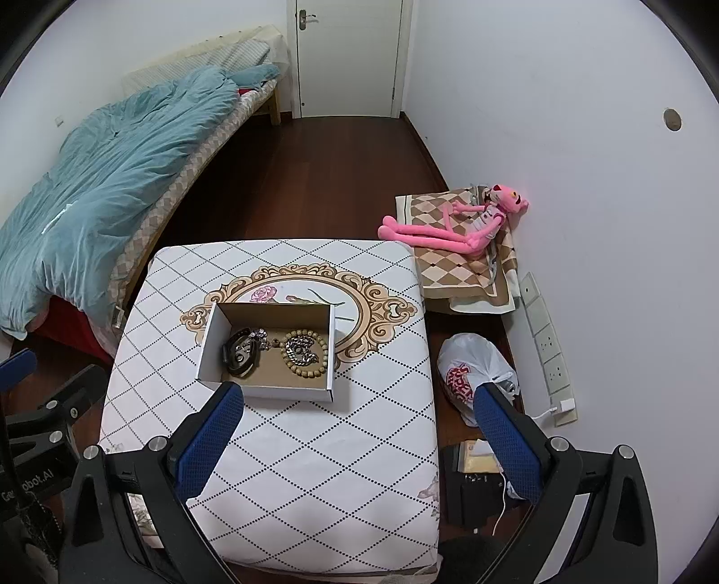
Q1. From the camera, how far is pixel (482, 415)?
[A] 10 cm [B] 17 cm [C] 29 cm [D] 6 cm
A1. A

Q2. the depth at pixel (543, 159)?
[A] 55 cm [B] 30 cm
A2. A

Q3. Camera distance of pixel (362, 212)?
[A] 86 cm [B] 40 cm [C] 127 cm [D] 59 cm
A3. C

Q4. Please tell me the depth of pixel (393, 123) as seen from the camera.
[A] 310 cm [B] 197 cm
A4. B

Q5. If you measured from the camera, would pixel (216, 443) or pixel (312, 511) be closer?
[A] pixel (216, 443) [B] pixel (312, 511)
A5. A

